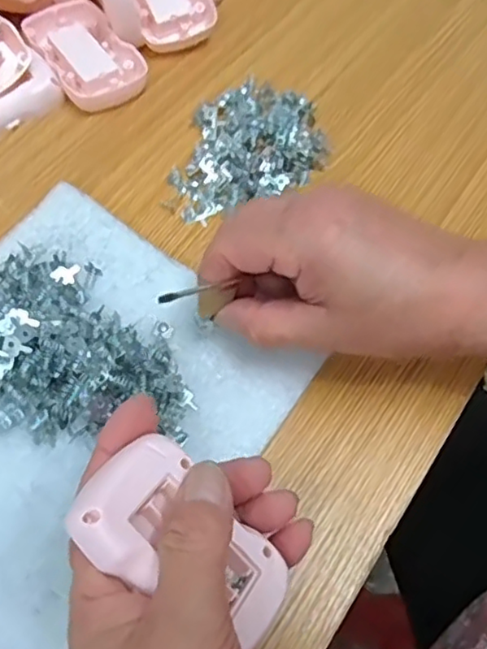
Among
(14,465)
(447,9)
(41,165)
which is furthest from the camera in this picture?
(447,9)

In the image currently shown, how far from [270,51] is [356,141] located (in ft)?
0.331

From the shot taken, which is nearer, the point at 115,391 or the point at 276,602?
the point at 276,602

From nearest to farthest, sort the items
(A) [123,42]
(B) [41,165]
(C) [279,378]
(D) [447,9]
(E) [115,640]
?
(E) [115,640], (C) [279,378], (B) [41,165], (A) [123,42], (D) [447,9]

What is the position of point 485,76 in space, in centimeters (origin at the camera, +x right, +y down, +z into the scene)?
(17.9, -18.2, 46.8)

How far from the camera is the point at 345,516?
0.288 m

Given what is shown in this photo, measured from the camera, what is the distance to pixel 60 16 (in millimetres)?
434

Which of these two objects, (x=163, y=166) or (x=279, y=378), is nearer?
(x=279, y=378)

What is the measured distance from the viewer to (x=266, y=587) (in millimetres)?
225

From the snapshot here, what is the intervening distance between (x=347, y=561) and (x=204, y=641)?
0.398ft

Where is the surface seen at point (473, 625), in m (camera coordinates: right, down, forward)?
(0.137, 0.180, 0.351)

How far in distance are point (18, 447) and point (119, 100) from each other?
242mm

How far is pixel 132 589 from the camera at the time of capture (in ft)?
0.675

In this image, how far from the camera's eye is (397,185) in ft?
1.331

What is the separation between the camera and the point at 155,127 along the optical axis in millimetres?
409

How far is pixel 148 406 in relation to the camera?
24.4 centimetres

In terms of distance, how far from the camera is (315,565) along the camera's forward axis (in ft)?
0.906

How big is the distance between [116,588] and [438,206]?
0.308m

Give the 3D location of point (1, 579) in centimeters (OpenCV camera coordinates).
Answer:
(-10.6, 11.2, 25.5)

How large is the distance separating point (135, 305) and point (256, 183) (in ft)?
0.366

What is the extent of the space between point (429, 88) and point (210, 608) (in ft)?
1.323

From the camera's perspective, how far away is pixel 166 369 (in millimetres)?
301

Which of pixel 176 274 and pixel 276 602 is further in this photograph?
pixel 176 274
